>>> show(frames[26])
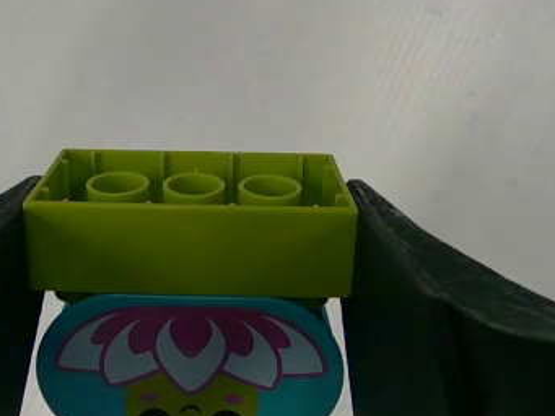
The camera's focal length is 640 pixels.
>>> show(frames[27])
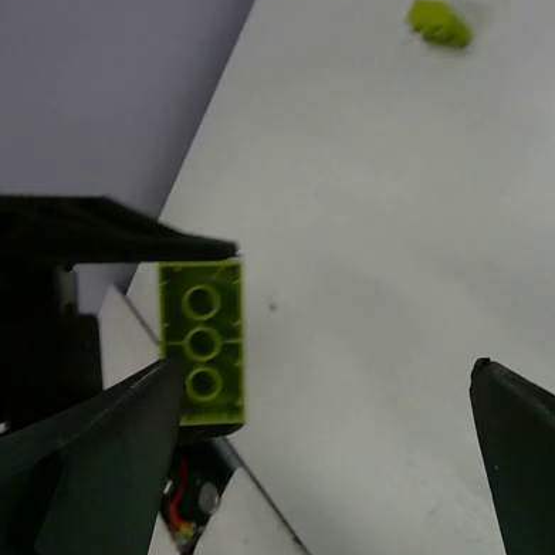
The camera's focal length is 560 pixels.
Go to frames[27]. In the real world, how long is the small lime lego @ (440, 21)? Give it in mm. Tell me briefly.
The actual length of the small lime lego @ (440, 21) is close to 52 mm.
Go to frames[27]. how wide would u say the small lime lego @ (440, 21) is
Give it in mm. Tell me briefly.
The true width of the small lime lego @ (440, 21) is 35 mm.
